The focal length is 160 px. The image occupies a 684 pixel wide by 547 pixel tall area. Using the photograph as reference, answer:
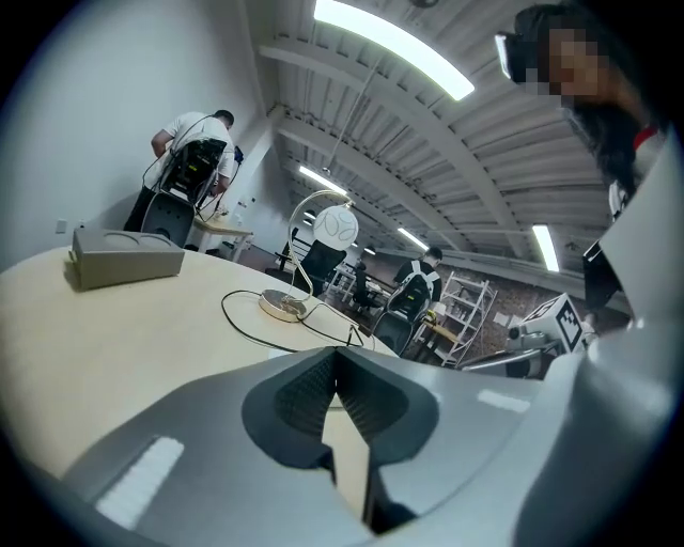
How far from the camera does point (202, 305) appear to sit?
0.27 metres

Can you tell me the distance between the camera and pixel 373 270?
15.768ft

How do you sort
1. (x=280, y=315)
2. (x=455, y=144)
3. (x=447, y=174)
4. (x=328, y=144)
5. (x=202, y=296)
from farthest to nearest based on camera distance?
1. (x=328, y=144)
2. (x=447, y=174)
3. (x=455, y=144)
4. (x=280, y=315)
5. (x=202, y=296)

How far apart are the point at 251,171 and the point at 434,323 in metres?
3.89

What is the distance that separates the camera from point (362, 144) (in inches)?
92.74

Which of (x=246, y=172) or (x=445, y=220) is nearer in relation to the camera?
(x=246, y=172)

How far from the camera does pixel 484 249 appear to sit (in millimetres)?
3369

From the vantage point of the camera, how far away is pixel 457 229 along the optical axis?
10.935 feet

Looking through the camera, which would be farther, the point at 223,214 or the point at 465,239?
the point at 465,239

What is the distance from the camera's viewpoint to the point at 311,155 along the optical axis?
3305mm

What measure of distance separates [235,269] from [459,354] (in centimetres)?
427.8

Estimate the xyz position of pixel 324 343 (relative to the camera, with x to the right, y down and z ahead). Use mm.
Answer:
(-38, 186, 394)

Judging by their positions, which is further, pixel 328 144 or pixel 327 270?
pixel 328 144

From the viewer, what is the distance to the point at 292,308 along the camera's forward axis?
45.2 centimetres

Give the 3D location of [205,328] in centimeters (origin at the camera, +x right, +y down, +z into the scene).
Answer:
(-23.4, 10.0, 22.7)

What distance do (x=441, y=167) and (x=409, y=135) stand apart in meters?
0.70

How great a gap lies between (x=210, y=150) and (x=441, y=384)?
122.6cm

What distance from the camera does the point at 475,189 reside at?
162.3 centimetres

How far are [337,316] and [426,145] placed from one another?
2.53m

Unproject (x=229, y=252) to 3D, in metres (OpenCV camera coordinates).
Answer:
(-1.982, -0.342, 2.572)

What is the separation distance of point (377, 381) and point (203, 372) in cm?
23.2

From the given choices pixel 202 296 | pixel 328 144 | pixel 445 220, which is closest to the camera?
pixel 202 296

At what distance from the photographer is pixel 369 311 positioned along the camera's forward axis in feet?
11.77
